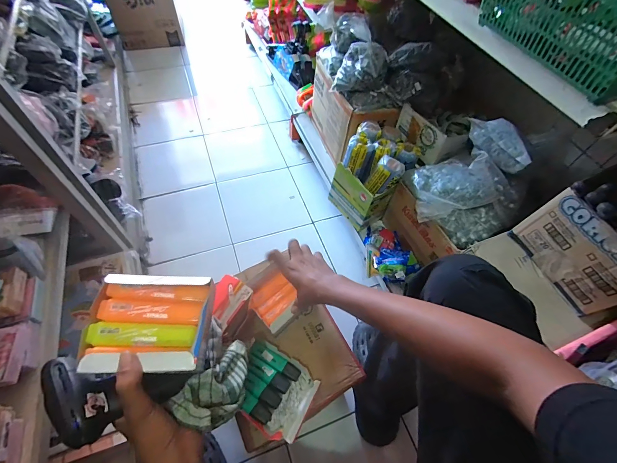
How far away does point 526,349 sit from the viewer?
11.84 inches

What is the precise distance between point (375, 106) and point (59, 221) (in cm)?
83.3

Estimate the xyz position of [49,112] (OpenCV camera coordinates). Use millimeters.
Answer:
(-603, -278, 695)

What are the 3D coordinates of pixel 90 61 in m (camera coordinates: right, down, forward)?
(-0.871, -0.680, 1.195)

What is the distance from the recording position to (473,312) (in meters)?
0.386

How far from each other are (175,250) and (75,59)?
64.5 cm

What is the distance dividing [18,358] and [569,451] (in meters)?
0.673

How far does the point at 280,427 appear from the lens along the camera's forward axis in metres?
0.510

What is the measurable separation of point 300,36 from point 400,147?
79.6cm

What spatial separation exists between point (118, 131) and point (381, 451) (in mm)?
1317

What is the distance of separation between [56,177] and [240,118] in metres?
0.900

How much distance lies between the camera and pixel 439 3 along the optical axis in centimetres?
50.7

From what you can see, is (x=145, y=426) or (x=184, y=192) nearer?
(x=145, y=426)

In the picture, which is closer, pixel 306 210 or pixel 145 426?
pixel 145 426

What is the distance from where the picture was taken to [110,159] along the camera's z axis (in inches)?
40.44

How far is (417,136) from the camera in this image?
2.748ft

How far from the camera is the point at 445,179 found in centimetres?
75.4

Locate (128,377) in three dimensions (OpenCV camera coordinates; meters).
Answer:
(-0.177, 0.144, 0.295)

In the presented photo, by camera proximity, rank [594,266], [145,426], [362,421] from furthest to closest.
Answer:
[362,421], [594,266], [145,426]

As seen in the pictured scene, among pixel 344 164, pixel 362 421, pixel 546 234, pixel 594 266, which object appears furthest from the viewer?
pixel 344 164

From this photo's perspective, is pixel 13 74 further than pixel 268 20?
No

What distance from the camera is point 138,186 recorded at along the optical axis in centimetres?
112.3

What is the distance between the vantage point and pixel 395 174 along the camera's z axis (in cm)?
76.2
